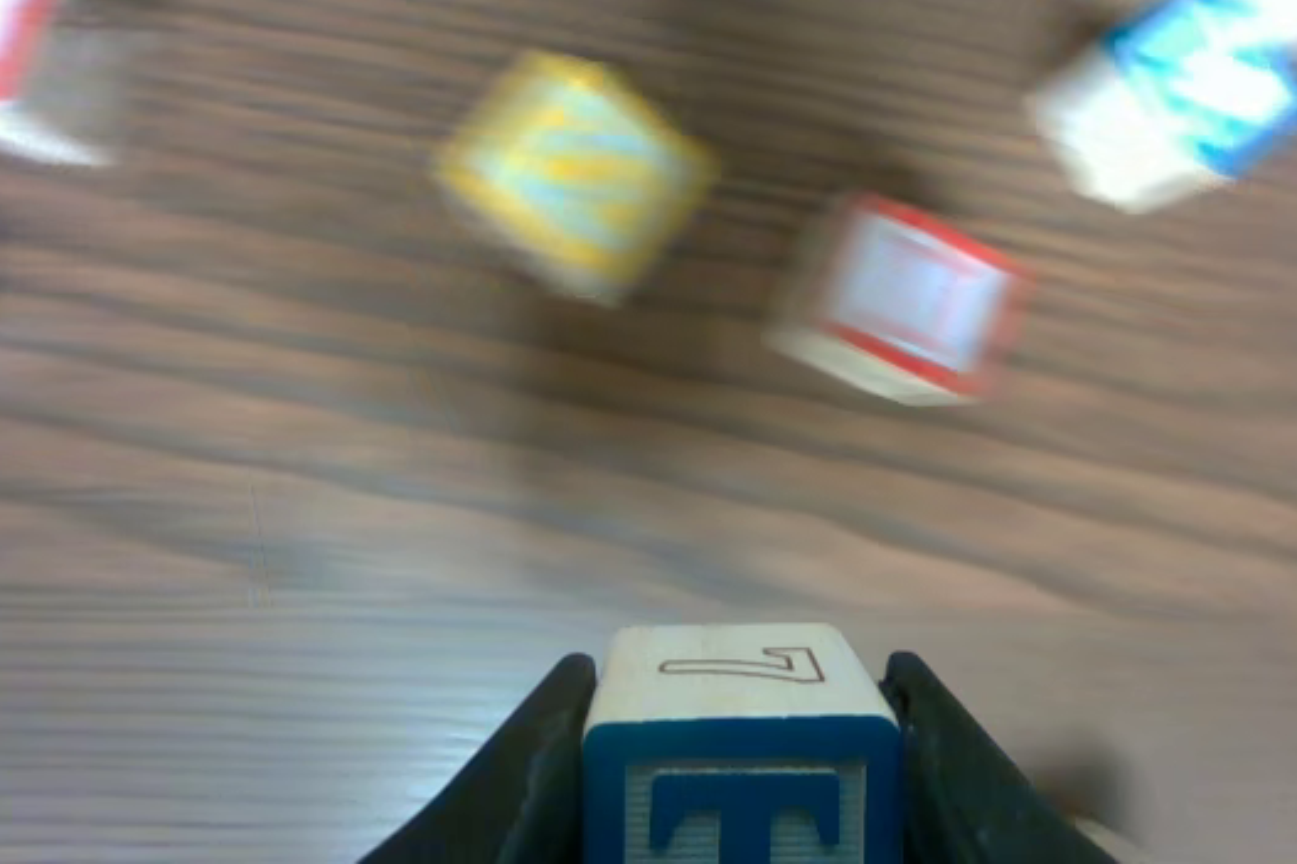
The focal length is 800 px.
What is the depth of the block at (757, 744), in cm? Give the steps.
Actual size ≈ 2.9 cm
Opposite edges: (584, 744), (899, 744)
Size in the image = 899 - 584 = 315 px
Distance = focal length · actual size / size in the image = 800 · 2.9 / 315 = 7.4 cm
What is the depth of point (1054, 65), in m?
0.191
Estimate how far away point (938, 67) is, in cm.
18.5
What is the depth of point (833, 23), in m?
0.180
